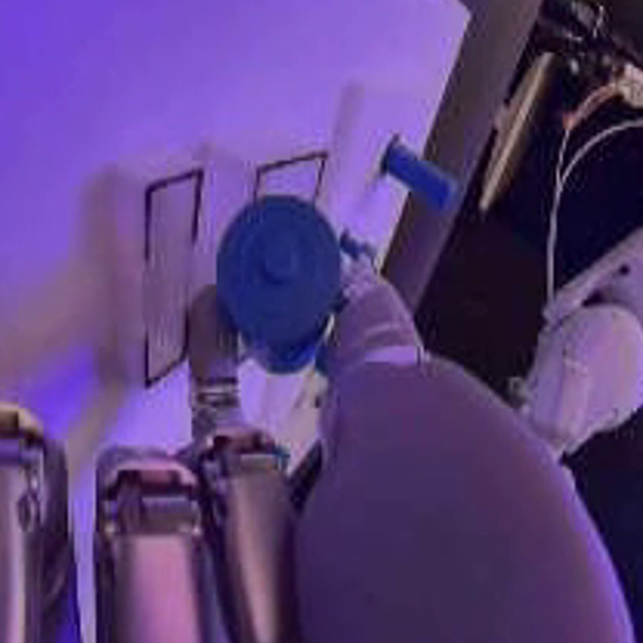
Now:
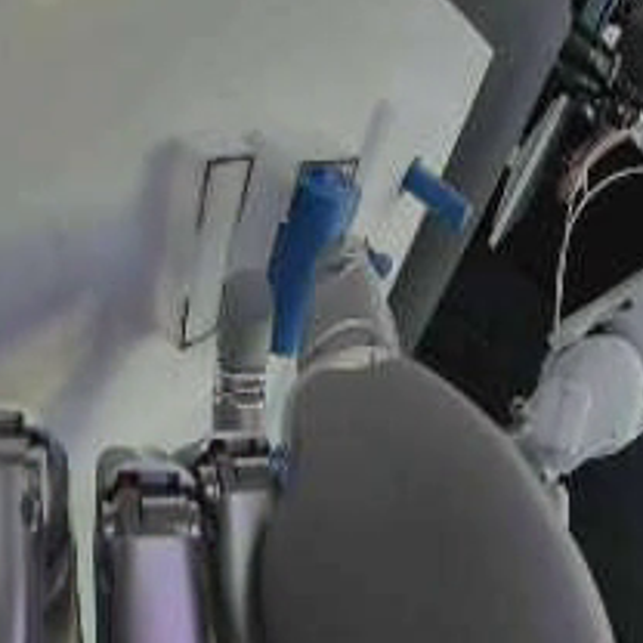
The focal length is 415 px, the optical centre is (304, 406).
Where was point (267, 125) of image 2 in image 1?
[217, 134]
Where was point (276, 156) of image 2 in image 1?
[229, 165]
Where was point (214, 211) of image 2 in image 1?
[163, 237]
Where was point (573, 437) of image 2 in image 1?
[575, 414]
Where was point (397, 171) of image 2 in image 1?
[374, 155]
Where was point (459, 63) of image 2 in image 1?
[434, 33]
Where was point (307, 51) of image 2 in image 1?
[258, 43]
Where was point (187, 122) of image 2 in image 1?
[123, 146]
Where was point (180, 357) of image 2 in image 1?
[146, 394]
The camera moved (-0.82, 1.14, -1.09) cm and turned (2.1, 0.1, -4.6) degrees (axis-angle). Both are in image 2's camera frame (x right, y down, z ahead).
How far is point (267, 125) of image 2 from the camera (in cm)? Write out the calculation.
Match in image 1: (217, 134)
Lens distortion: too large to triangulate
Depth ≈ 12.7 cm
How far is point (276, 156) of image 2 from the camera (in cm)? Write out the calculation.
Match in image 1: (229, 165)
Lens distortion: too large to triangulate
Depth ≈ 12.0 cm
